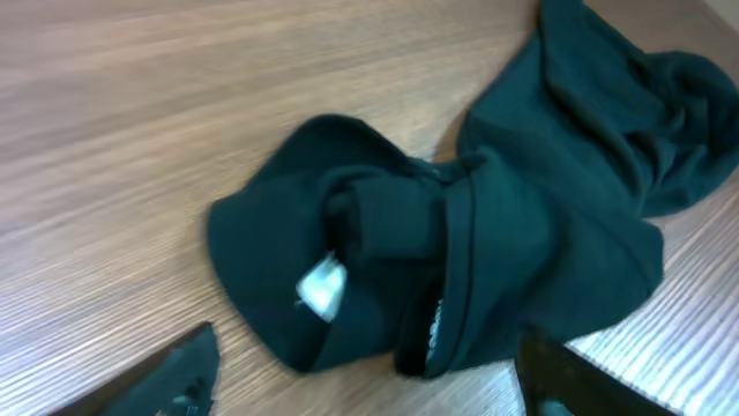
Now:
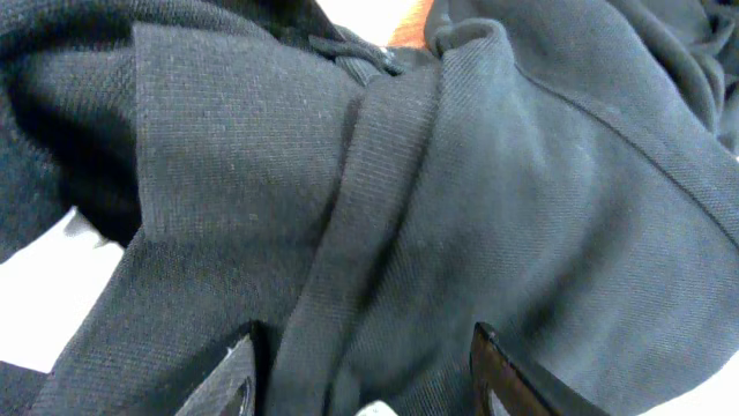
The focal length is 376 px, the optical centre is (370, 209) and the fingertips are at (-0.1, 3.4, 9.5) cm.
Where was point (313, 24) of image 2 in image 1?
[405, 158]
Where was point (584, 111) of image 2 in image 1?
[543, 190]
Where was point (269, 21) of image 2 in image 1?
[384, 158]
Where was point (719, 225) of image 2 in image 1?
[618, 245]
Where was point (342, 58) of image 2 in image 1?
[416, 175]
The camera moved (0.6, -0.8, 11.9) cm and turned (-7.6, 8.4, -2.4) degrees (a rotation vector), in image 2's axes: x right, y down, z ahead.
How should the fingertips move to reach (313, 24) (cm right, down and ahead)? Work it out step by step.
Same point in image 1: (405, 158)
Lens distortion: small
Without the rotation = (405, 158) rotated by (7.6, -8.4, 2.4) degrees = (353, 107)
Parallax in y = 107 - 24 = 83 px
Pixels from centre = 107 - 209 = -102 px
Depth = (focal length · move down - pixels from centre · move ahead) / parallax = (376 · (-0.8) - (-102) · 11.9) / 83 = (-300.8 - (-1213.8)) / 83 = 913 / 83 = 11.0 cm
Right of the camera = (x - centre x) · depth / focal length = (313 - 370) · 11.0 / 376 = -1.7 cm
Down from the camera = (y - centre y) · depth / focal length = (24 - 209) · 11.0 / 376 = -5.4 cm
From the fingertips = (right, down, depth) - fingertips = (-1.7, -5.4, 11.0) - (-0.1, 3.4, 9.5) = (-1.6, -8.8, 1.5) cm
Between the fingers? no
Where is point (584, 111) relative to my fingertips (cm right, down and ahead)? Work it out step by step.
Same point in image 1: (543, 190)
Lens distortion: small
Without the rotation = (543, 190) rotated by (7.6, -8.4, 2.4) degrees = (483, 148)
Parallax in x = 483 - 584 = -101 px
Pixels from centre = 483 - 370 = 113 px
Depth = (focal length · move right - pixels from centre · move ahead) / parallax = (376 · 0.6 - 113 · 11.9) / (-101) = (225.6 - 1344.7) / (-101) = -1119.1 / (-101) = 11.1 cm
Right of the camera = (x - centre x) · depth / focal length = (584 - 370) · 11.1 / 376 = 6.3 cm
Down from the camera = (y - centre y) · depth / focal length = (111 - 209) · 11.1 / 376 = -2.9 cm
From the fingertips = (right, down, depth) - fingertips = (6.3, -2.9, 11.1) - (-0.1, 3.4, 9.5) = (6.4, -6.3, 1.6) cm
Between the fingers? no
